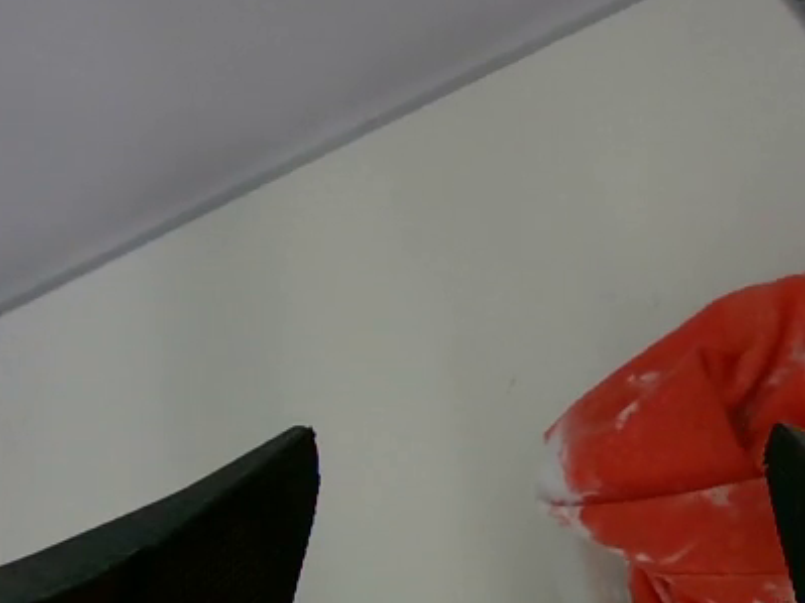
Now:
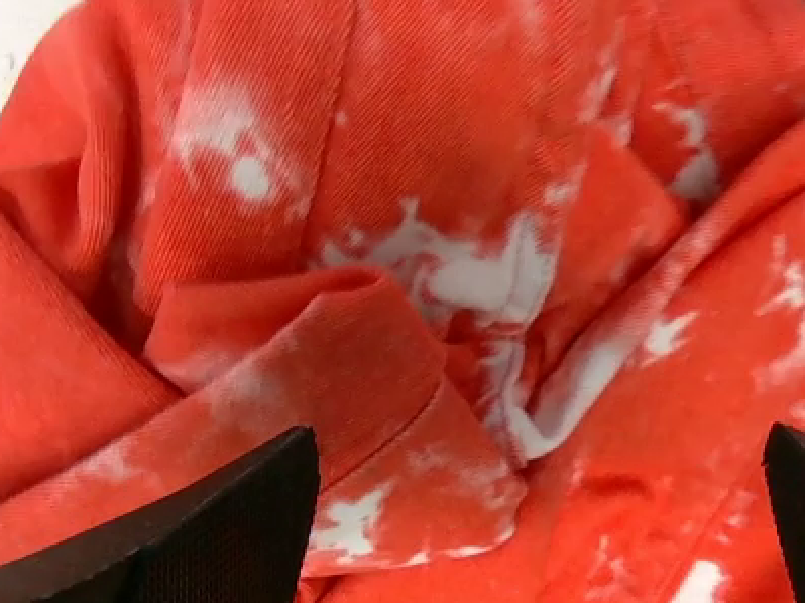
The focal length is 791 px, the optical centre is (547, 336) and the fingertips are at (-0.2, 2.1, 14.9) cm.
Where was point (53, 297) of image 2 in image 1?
[715, 409]
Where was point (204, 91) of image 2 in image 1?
out of view
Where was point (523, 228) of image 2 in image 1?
out of view
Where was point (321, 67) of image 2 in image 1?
out of view
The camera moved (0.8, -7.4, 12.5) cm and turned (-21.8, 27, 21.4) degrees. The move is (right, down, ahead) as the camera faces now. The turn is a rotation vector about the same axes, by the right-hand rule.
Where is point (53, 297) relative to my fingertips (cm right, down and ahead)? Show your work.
In image 1: (715, 409)
Lens distortion: small
Without the rotation = (715, 409) rotated by (21.8, -27, -21.4) degrees = (294, 104)
Shift in x = 294 - 53 = 241 px
Pixels from centre = 294 - 547 = -253 px
Depth = (focal length · move right - pixels from centre · move ahead) / shift = (791 · 0.8 - (-253) · 12.5) / 241 = (632.8 - (-3162.5)) / 241 = 3795.3 / 241 = 15.7 cm
Right of the camera = (x - centre x) · depth / focal length = (53 - 547) · 15.7 / 791 = -9.8 cm
Down from the camera = (y - centre y) · depth / focal length = (297 - 336) · 15.7 / 791 = -0.8 cm
From the fingertips = (right, down, depth) - fingertips = (-9.8, -0.8, 15.7) - (-0.2, 2.1, 14.9) = (-9.6, -2.9, 0.8) cm
Would the fingertips close on that exact spot? no
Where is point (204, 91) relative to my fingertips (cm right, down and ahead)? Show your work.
In image 1: out of view, so can't triangulate
Depth by eye ≈ 14.6 cm
Right of the camera = (x - centre x) · depth / focal length = (204 - 547) · 14.6 / 791 = -6.3 cm
Down from the camera = (y - centre y) · depth / focal length = (91 - 336) · 14.6 / 791 = -4.5 cm
From the fingertips = (right, down, depth) - fingertips = (-6.3, -4.5, 14.6) - (-0.2, 2.1, 14.9) = (-6.1, -6.6, -0.3) cm
Would the fingertips close on that exact spot? no
